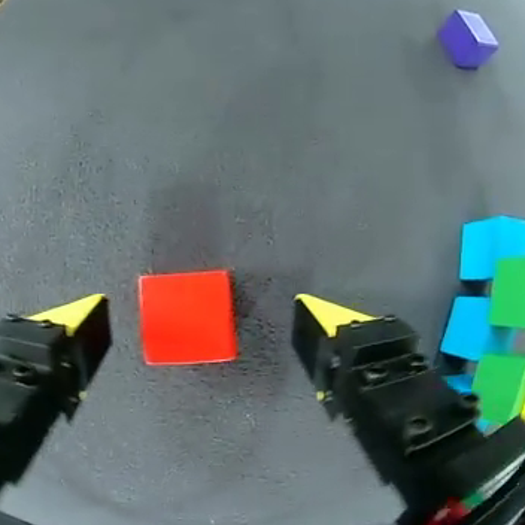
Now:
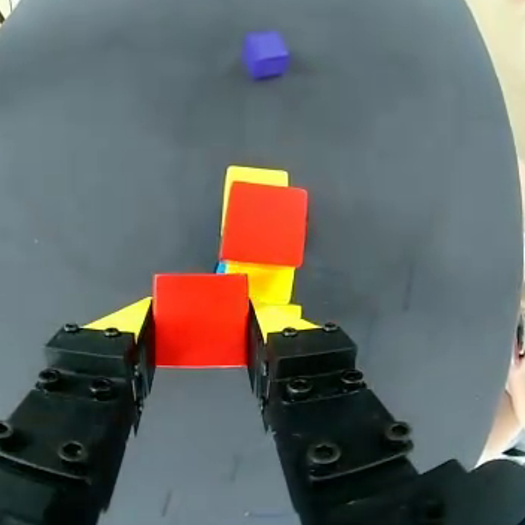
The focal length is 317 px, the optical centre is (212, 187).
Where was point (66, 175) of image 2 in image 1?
[211, 167]
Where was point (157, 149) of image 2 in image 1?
[375, 140]
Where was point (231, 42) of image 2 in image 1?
[420, 8]
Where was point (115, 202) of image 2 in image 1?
[318, 227]
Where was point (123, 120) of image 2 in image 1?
[311, 80]
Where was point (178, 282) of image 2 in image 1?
moved
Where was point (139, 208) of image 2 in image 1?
[359, 239]
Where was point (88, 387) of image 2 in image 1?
on the gripper
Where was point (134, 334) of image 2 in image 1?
on the gripper
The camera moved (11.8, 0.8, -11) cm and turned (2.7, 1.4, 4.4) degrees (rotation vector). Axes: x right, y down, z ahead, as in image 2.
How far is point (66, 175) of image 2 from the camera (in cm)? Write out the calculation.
Same point in image 1: (211, 167)
Lens distortion: too large to triangulate
Depth by eye ~ 24.4 cm
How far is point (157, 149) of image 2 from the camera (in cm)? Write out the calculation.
Same point in image 1: (375, 140)
Lens distortion: too large to triangulate
Depth by eye ~ 25.0 cm
